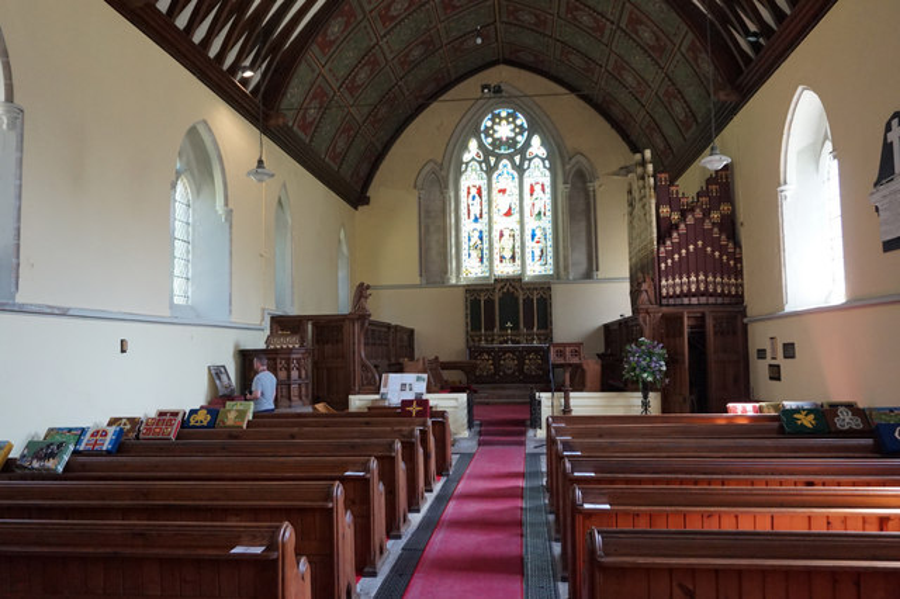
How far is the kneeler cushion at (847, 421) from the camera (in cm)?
545.3
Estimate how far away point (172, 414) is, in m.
6.014
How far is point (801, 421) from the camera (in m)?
5.492
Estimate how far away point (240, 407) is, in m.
6.508
